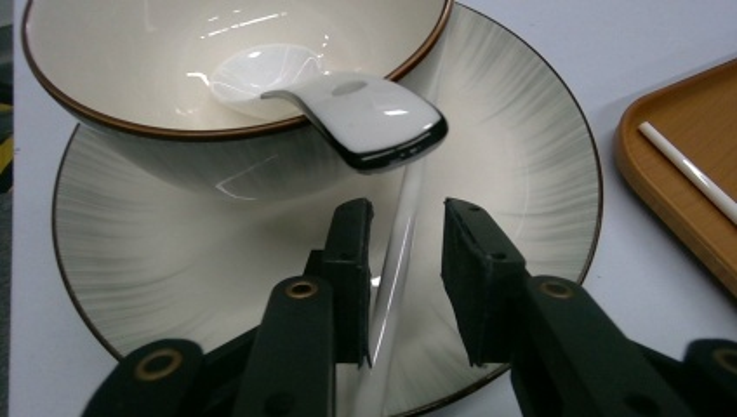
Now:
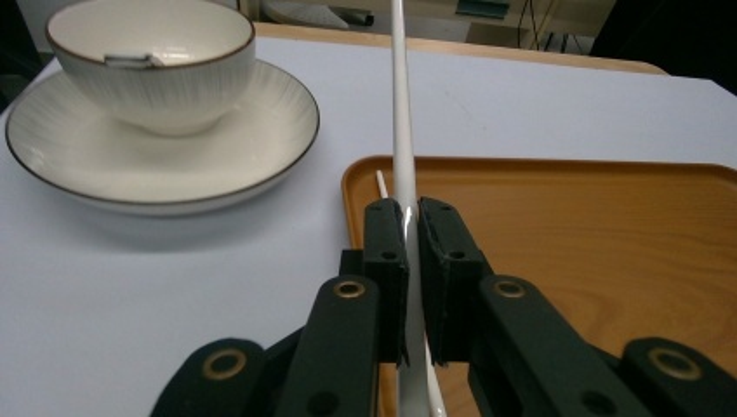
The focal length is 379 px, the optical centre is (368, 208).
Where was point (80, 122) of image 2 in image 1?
[156, 212]
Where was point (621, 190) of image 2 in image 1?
out of view
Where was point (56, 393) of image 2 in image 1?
out of view
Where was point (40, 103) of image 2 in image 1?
[85, 215]
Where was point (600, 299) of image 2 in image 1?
out of view
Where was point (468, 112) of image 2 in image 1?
out of view
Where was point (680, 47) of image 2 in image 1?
out of view
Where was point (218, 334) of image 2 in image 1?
out of view
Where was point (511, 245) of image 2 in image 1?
out of view
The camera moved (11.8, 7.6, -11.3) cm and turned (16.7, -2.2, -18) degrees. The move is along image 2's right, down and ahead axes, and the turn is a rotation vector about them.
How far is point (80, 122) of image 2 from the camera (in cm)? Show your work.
Same point in image 1: (156, 212)
Lens distortion: small
With the camera's turn undone = (156, 212) rotated by (-16.7, 2.2, 18) degrees = (162, 258)
Shift in y = 258 - 122 = 136 px
Pixels from centre = 258 - 208 = 50 px
Depth = (focal length * move down - pixels from centre * move ahead) / shift = (379 * 7.6 - 50 * (-11.3)) / 136 = (2880.4 - (-565)) / 136 = 3445.4 / 136 = 25.3 cm
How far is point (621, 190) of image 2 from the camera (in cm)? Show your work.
Same point in image 1: out of view, so can't triangulate
Depth: about 31.1 cm
